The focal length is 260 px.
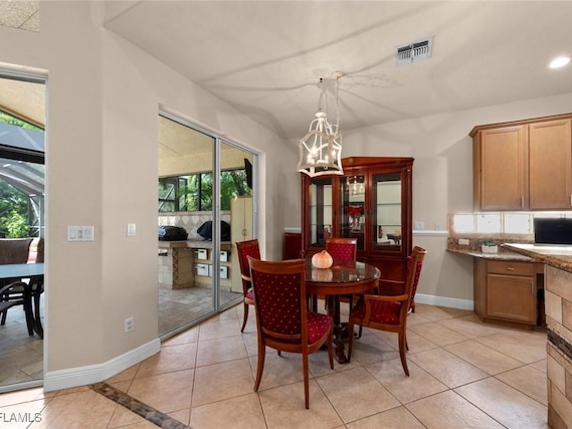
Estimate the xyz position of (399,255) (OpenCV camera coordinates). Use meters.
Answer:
(1.59, 0.58, 3.56)

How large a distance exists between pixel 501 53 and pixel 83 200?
3.79 m

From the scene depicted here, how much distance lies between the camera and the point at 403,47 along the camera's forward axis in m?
2.26

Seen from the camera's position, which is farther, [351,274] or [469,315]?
[469,315]

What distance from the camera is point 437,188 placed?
3.73 metres

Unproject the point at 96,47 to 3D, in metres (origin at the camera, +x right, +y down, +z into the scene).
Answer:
(-1.47, -1.30, 2.06)

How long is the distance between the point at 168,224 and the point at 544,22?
403cm

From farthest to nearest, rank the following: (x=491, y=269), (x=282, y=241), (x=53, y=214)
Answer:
(x=282, y=241), (x=491, y=269), (x=53, y=214)

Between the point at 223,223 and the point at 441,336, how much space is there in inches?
122

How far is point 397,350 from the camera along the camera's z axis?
246 centimetres

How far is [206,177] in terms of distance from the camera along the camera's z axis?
347 centimetres

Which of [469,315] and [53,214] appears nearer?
[53,214]

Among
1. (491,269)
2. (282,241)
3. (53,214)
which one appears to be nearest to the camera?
(53,214)

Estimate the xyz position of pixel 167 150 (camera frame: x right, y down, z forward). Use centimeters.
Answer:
(-132, -72, 294)

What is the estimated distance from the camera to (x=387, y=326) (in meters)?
2.09

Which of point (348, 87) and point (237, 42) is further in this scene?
point (348, 87)

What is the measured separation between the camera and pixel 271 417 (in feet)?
5.43

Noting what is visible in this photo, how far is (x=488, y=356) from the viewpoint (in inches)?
91.8

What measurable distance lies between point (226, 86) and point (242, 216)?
188 centimetres

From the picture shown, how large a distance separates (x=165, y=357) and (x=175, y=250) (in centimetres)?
147

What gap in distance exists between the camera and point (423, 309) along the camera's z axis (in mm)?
3533

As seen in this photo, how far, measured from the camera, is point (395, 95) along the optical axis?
3.17 meters

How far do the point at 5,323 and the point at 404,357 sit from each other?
13.2ft
